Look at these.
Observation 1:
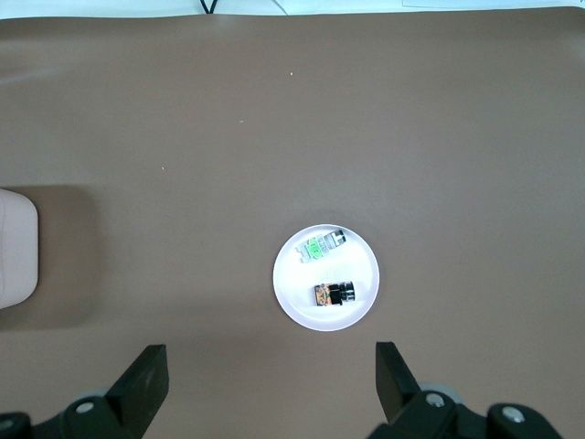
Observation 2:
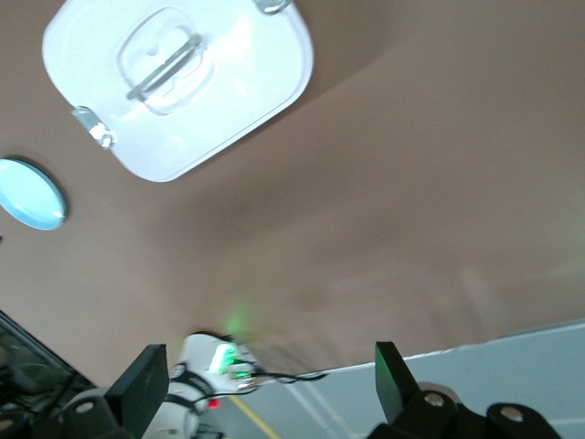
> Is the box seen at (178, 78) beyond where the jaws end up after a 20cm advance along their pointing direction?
Yes.
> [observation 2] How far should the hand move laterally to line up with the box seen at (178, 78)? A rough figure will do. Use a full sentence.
Relative to the jaws, the side-to-side position of the box seen at (178, 78) is 13cm left.
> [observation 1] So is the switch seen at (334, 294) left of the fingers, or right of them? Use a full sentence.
With respect to the fingers, the switch seen at (334, 294) is located on the right.
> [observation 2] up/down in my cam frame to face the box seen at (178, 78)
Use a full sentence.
In the wrist camera frame, the gripper points at the box seen at (178, 78) by going up.
